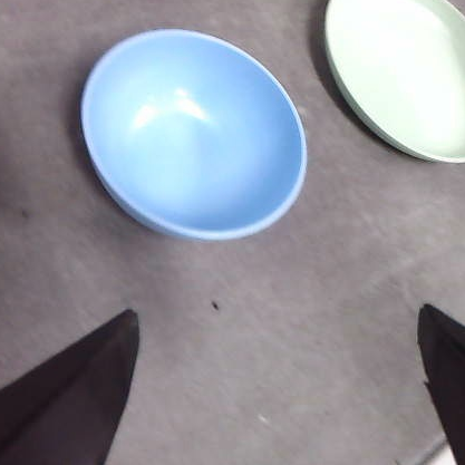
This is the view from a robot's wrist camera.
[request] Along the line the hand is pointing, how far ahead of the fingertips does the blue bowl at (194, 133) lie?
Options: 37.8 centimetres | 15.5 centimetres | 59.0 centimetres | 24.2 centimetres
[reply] 24.2 centimetres
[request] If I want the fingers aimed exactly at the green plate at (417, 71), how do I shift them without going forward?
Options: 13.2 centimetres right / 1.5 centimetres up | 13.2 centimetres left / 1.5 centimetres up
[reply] 13.2 centimetres right / 1.5 centimetres up
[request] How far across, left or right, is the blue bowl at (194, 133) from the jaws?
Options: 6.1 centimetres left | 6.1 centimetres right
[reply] 6.1 centimetres left
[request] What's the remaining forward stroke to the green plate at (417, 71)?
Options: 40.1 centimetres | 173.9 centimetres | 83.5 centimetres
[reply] 40.1 centimetres
